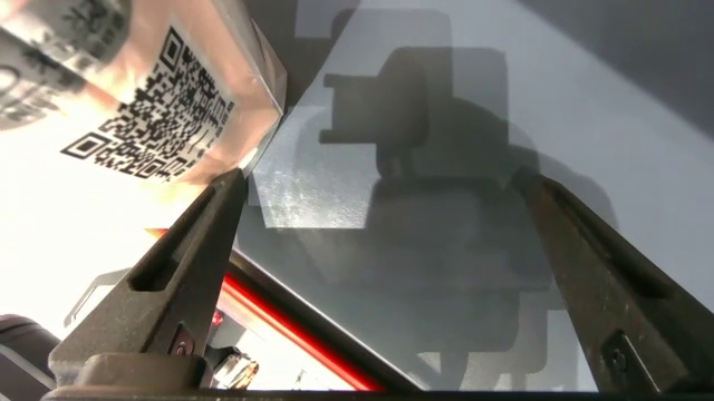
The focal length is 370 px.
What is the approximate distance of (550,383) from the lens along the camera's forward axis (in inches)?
4.92

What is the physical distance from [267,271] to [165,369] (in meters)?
0.069

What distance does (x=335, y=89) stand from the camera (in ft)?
0.428

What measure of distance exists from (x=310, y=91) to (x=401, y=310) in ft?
0.271

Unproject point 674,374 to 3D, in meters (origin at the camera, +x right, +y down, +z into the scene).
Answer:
(0.054, 0.030, 0.064)

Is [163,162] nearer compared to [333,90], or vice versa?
[163,162]

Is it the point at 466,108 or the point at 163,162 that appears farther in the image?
the point at 466,108

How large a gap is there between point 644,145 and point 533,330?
3.00 inches

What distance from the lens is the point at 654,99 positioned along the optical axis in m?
0.131

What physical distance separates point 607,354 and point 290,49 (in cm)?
12.9

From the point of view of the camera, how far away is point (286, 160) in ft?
0.423

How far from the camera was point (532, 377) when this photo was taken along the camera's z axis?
125 millimetres

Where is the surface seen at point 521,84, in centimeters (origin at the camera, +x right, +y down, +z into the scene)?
(5.8, -4.2, 13.1)

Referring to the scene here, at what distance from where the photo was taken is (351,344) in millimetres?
127

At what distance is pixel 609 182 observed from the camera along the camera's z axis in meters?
0.129

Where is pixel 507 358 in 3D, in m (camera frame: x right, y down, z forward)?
(0.050, 0.054, 0.125)

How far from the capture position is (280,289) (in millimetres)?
129

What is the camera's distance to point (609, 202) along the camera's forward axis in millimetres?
129

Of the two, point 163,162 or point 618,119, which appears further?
point 618,119

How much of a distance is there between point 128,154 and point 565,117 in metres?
0.135

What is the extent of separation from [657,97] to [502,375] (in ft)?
0.368
